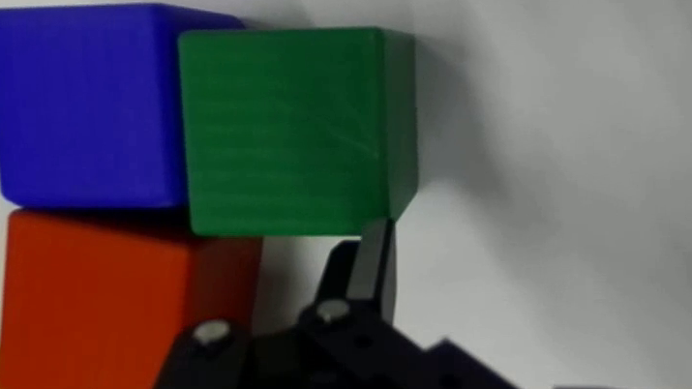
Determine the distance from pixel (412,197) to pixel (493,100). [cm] approx. 4.0cm
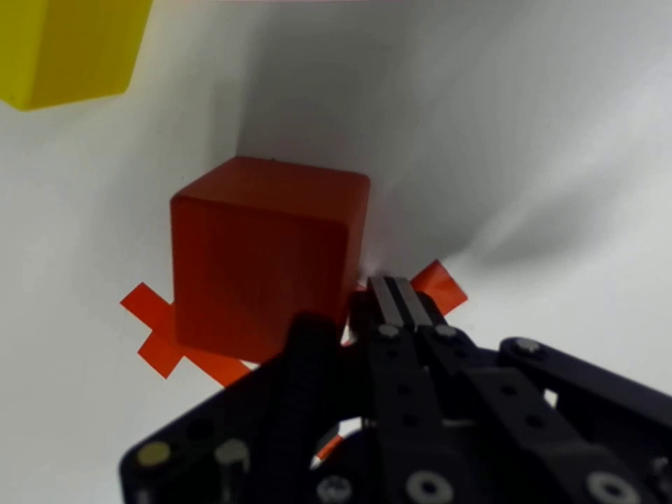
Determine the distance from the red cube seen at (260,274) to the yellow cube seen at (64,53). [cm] approx. 8.1cm
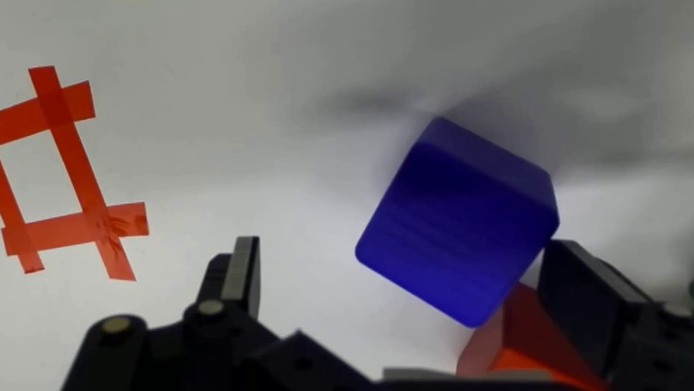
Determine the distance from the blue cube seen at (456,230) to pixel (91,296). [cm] approx. 23.3cm
